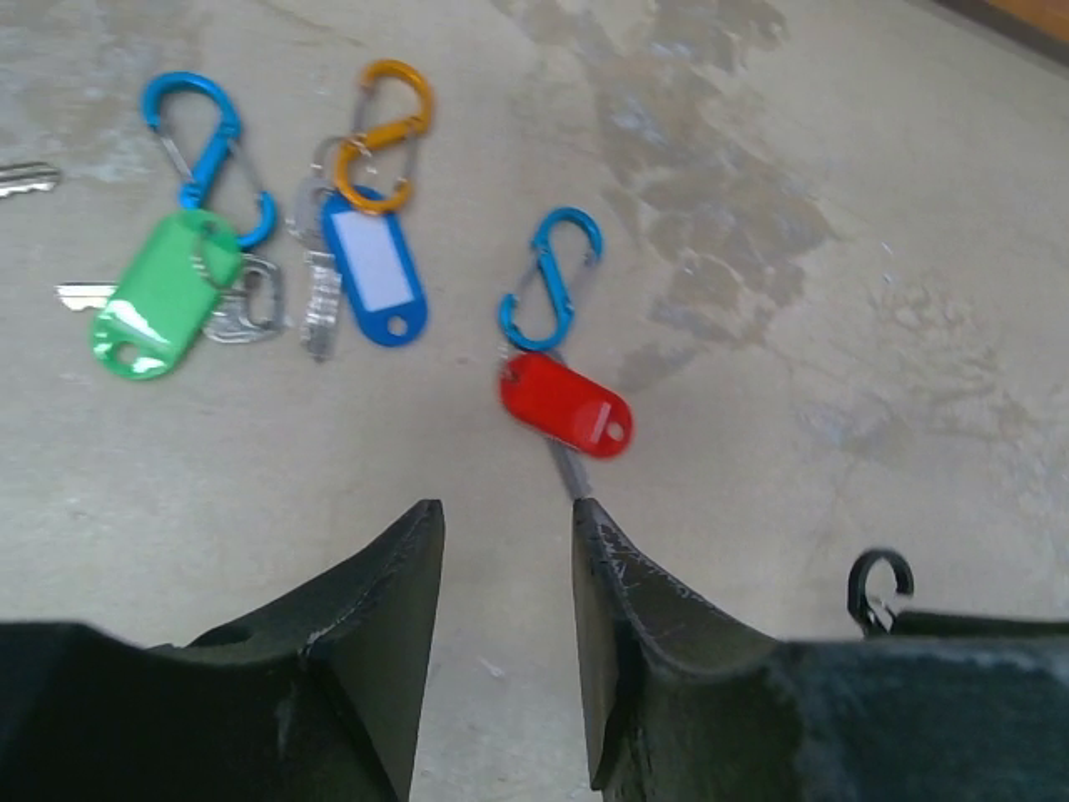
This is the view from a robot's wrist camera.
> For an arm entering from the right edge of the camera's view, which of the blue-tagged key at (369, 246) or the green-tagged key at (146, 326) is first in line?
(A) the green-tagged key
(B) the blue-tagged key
(B) the blue-tagged key
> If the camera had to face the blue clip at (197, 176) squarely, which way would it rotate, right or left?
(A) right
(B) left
(B) left
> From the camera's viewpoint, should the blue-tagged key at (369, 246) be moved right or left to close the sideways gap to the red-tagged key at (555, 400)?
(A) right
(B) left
(A) right
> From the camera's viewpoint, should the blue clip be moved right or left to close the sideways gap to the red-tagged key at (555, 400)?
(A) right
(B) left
(A) right
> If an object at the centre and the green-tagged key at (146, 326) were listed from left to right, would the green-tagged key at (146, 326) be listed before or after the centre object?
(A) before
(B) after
(A) before
